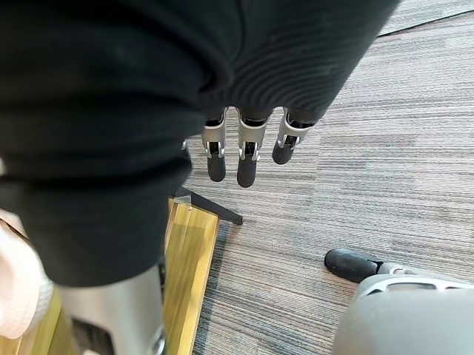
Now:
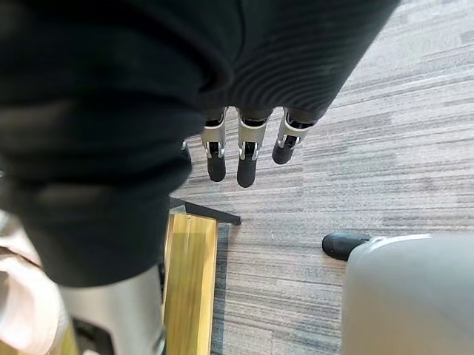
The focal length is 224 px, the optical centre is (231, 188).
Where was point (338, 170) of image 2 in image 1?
[352, 185]
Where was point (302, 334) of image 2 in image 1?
[290, 348]
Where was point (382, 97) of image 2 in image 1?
[409, 118]
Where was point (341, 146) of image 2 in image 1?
[359, 161]
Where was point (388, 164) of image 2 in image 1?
[405, 187]
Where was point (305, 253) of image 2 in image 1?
[305, 264]
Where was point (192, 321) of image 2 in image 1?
[178, 317]
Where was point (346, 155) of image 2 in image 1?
[362, 171]
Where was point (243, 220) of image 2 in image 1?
[245, 220]
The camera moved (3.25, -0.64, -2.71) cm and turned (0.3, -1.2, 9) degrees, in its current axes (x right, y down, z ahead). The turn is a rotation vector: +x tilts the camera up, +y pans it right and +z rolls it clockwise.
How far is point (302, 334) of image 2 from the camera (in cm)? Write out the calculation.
Same point in image 1: (290, 348)
Lens distortion: small
With the camera's turn undone = (290, 348) rotated by (-0.3, 1.2, -9) degrees = (320, 339)
Disparity in x = 320 − 302 = 18 px
Pixels from centre = 320 − 231 = 89 px
Depth = (focal length × move right − pixels from centre × move ahead) / disparity = (224 × 3.25 − 89 × (-2.71)) / 18 = (728 − (-241.19)) / 18 = 969.19 / 18 = 53.8 cm
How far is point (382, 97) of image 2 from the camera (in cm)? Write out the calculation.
Same point in image 1: (409, 118)
Lens distortion: small
With the camera's turn undone = (409, 118) rotated by (-0.3, 1.2, -9) degrees = (403, 90)
Disparity in x = 403 − 382 = 21 px
Pixels from centre = 403 − 231 = 172 px
Depth = (focal length × move right − pixels from centre × move ahead) / disparity = (224 × 3.25 − 172 × (-2.71)) / 21 = (728 − (-466.12)) / 21 = 1194.12 / 21 = 56.9 cm
